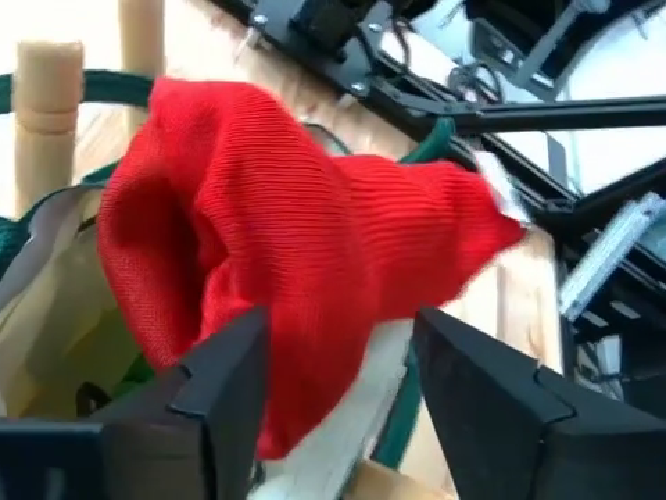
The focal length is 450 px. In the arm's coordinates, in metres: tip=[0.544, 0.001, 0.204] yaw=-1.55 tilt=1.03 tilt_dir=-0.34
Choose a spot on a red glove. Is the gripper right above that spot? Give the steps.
Red glove: at (271, 264)
Where the gripper would land: (341, 333)
Error right in the image ~ -0.021 m
Error up in the image ~ 0.012 m
Image right, in the arm's axes = (cos(yaw), sin(yaw)) = (cos(-1.55), sin(-1.55)) = (0.021, -1.000)
Image up, in the arm's axes = (-sin(yaw), cos(yaw)) = (1.000, 0.021)
Move = error right * image right + error up * image up = -0.021 * (0.021, -1.000) + 0.012 * (1.000, 0.021) = (0.012, 0.021) m
Goal = tip + move = (0.544, 0.001) + (0.012, 0.021) = (0.556, 0.022) m
Length of the move = sqrt(0.012**2 + 0.021**2) = 0.024 m
Lined up (within 0.02 m)? 0.024 >= 0.02, so no
